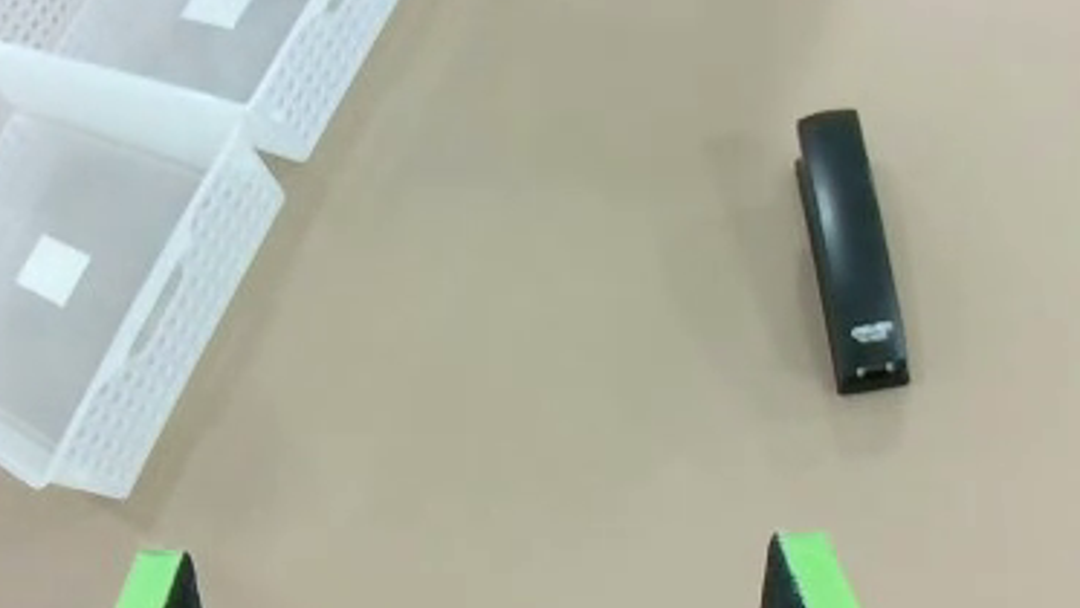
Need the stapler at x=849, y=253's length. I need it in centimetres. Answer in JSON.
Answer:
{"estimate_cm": 12}
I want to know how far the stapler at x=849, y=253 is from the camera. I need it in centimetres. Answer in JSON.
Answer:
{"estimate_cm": 42}
